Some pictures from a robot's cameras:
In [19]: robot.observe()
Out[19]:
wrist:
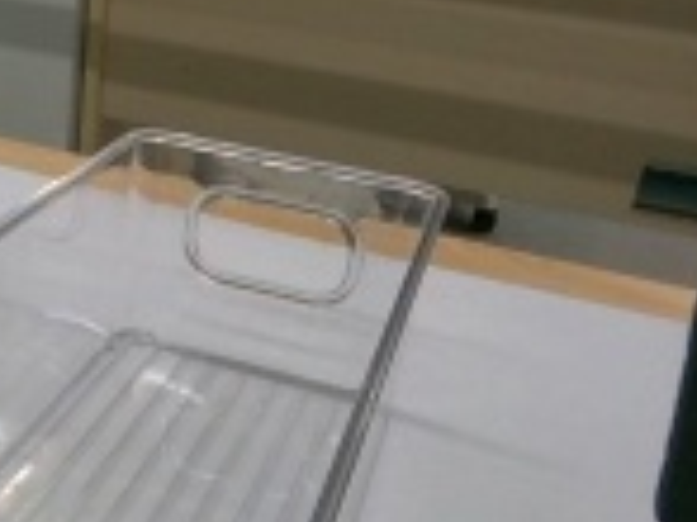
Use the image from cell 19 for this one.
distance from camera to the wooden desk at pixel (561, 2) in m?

1.42 meters

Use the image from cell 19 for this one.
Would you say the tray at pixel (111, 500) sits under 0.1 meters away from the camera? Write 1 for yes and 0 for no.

0

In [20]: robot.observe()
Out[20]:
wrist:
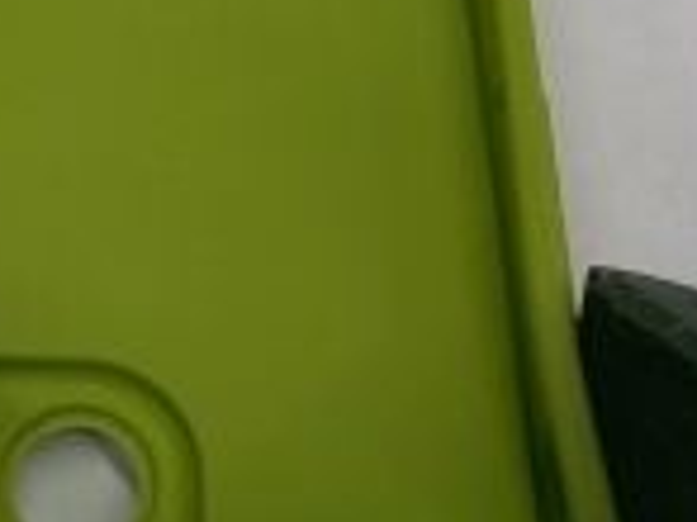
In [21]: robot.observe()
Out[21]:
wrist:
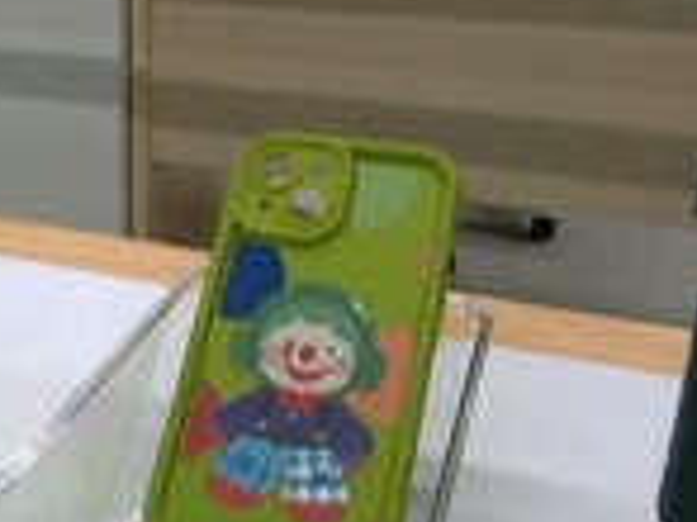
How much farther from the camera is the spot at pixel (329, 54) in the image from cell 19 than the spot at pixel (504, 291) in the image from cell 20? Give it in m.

1.40 meters

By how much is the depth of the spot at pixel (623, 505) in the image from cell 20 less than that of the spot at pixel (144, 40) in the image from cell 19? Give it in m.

1.46 meters

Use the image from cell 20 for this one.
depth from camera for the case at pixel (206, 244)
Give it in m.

0.10 meters

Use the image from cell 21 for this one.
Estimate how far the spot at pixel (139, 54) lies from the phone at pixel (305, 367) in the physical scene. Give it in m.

1.34 meters

